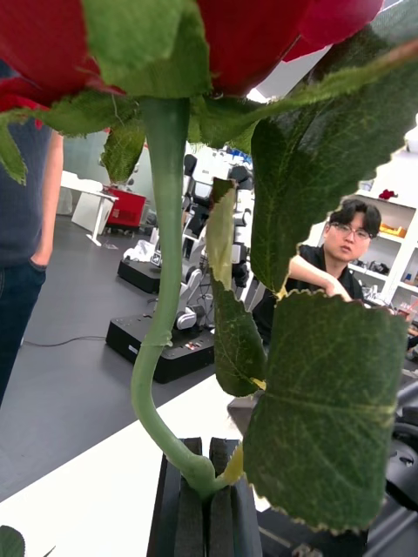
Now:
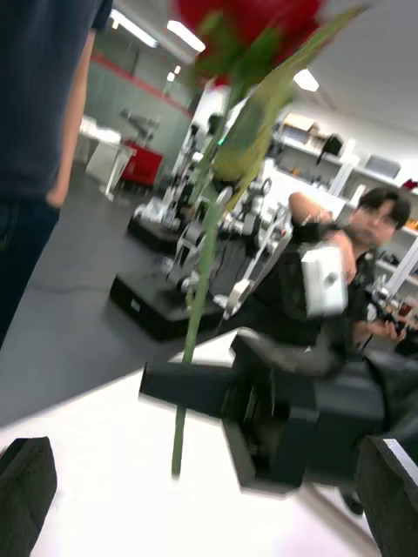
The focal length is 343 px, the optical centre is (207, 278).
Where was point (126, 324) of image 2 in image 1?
[126, 369]
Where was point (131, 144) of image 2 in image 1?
[113, 191]
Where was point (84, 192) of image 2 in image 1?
[72, 242]
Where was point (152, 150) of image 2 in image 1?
[134, 193]
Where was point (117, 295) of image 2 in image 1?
[113, 341]
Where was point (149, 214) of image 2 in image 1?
[138, 255]
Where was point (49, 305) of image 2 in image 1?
[45, 360]
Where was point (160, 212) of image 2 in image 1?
[148, 252]
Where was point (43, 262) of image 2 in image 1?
[36, 317]
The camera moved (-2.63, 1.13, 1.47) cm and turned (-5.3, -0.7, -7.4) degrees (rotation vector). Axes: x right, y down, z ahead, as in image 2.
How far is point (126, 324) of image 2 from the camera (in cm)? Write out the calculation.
Match in image 1: (126, 369)
Lens distortion: small
With the camera's turn undone = (126, 369) rotated by (5.3, 0.7, 7.4) degrees = (123, 325)
Disparity in x = 123 - 126 = -3 px, too small to triangulate
Estimated depth ≈ 226.1 cm
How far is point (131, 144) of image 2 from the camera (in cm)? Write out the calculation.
Match in image 1: (113, 191)
Lens distortion: small
With the camera's turn undone = (113, 191) rotated by (5.3, 0.7, 7.4) degrees = (129, 145)
Disparity in x = 129 - 131 = -2 px, too small to triangulate
Estimated depth ≈ 530.2 cm
